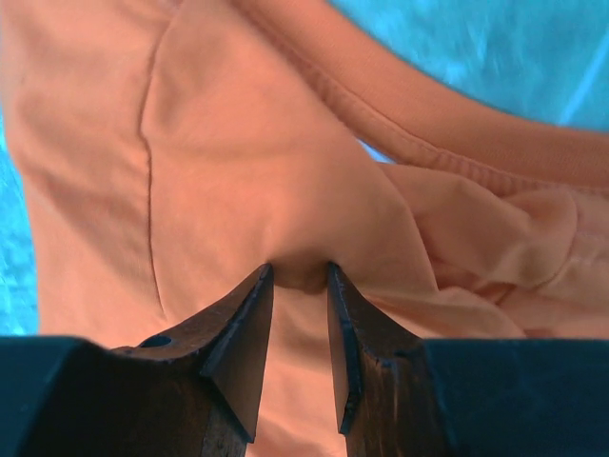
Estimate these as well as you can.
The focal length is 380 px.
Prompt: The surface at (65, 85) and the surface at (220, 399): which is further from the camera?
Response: The surface at (65, 85).

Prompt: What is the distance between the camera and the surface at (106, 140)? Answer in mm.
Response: Around 144 mm.

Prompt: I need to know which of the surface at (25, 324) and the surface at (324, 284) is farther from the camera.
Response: The surface at (25, 324).

